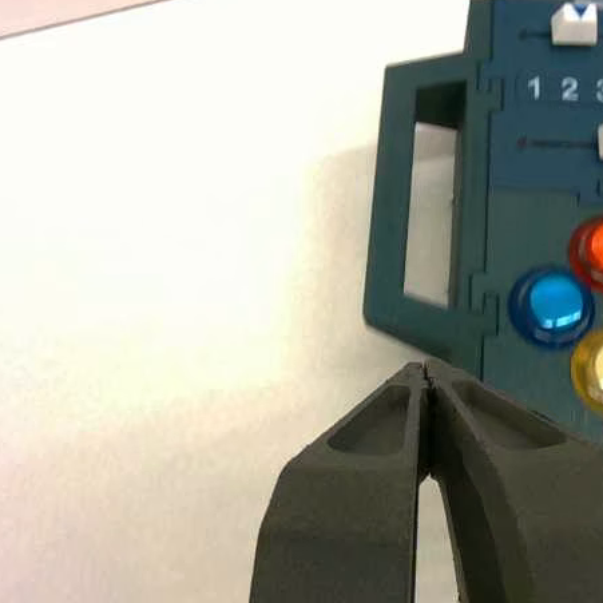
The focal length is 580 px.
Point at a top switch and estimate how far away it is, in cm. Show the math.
Position in the image: (574, 18)
Opposite edges: (551, 24), (596, 24)
Span in the image = 596 - 551 = 45 px
Real span: about 1.9 cm
Distance from the camera = focal length * real span / span in the image = 580 * 1.9 / 45 = 24.5 cm
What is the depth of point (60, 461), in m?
0.30
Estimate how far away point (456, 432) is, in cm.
10.3
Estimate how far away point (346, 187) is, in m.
0.34
